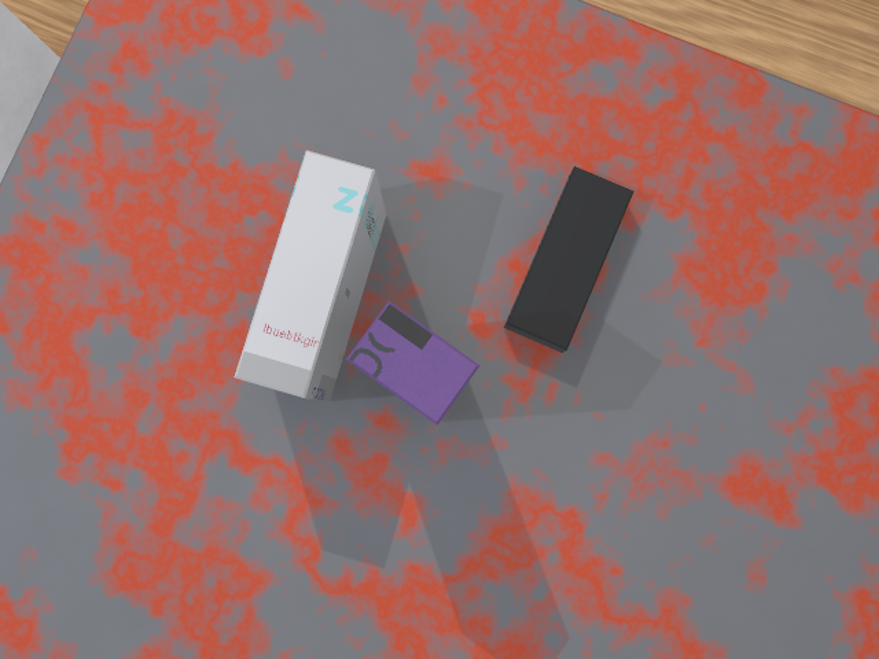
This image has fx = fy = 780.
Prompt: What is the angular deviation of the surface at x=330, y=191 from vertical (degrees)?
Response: 90°

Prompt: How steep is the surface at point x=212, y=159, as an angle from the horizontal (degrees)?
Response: 0°

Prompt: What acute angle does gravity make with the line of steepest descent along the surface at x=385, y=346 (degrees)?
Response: 90°

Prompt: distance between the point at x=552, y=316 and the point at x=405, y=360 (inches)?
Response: 4 inches

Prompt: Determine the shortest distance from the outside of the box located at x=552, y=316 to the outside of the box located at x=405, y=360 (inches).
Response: 1 inch

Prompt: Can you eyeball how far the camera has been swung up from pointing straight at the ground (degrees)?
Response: 6°

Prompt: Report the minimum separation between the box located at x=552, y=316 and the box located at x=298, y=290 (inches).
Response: 2 inches

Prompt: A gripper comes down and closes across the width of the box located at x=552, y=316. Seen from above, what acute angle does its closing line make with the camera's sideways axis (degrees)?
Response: 22°

